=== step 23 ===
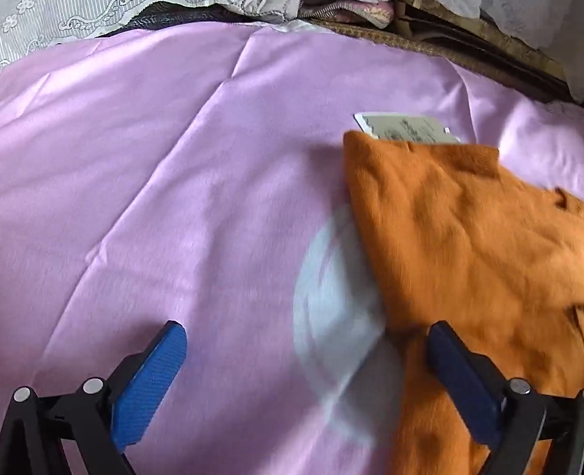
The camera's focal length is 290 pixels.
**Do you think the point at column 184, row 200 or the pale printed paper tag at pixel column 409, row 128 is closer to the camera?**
point at column 184, row 200

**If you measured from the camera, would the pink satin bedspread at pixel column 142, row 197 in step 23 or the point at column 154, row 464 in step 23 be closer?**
point at column 154, row 464 in step 23

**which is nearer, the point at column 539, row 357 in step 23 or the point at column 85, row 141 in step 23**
point at column 539, row 357 in step 23

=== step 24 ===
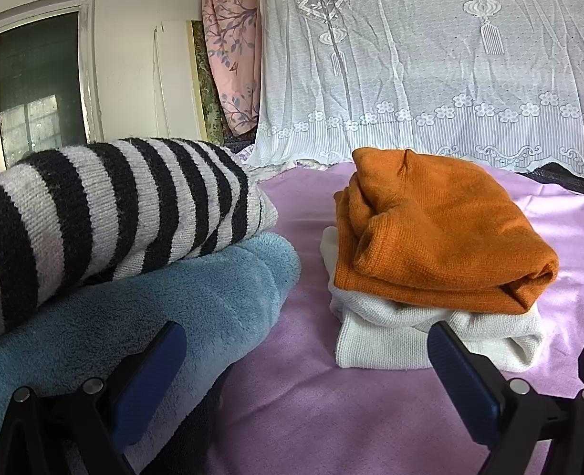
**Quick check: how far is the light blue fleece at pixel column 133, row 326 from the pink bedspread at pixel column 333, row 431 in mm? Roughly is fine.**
127

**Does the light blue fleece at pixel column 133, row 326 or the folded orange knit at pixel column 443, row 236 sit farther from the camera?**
folded orange knit

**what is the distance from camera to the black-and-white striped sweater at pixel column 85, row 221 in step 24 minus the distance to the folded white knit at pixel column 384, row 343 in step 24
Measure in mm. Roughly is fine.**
-94

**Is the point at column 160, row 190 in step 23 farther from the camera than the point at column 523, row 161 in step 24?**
no

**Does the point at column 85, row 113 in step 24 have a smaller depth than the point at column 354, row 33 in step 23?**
no

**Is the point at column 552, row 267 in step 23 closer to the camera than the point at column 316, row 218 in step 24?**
yes

